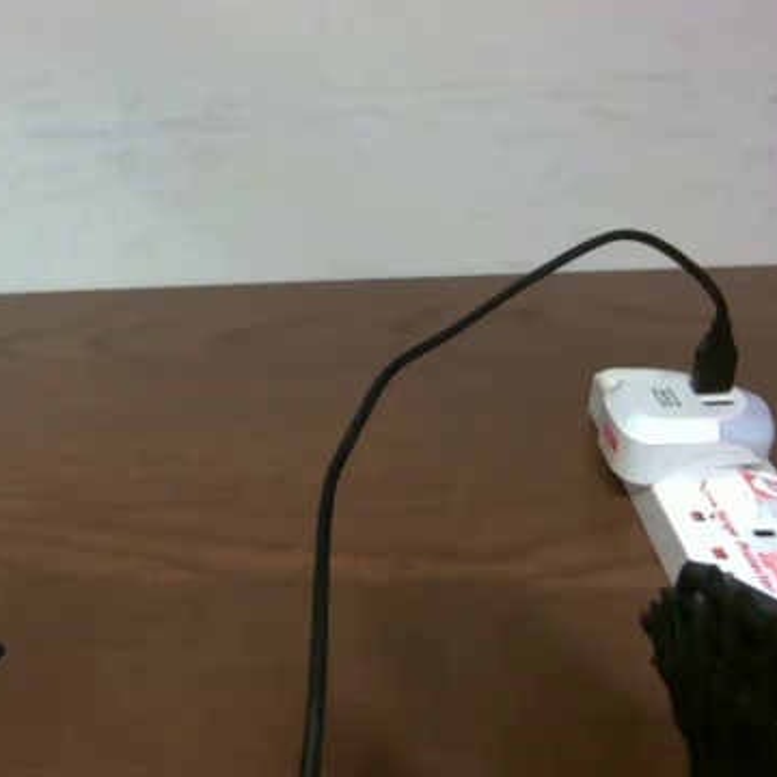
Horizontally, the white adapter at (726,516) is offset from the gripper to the right.
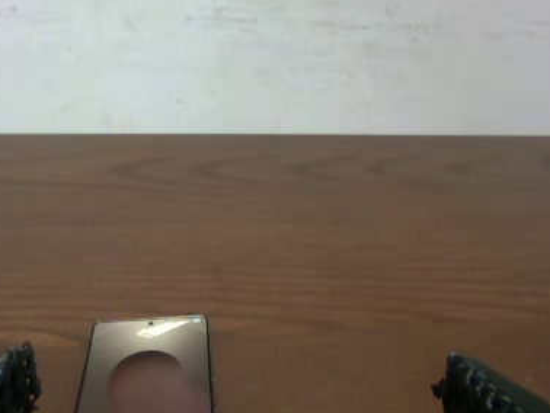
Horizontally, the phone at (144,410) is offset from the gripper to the left.
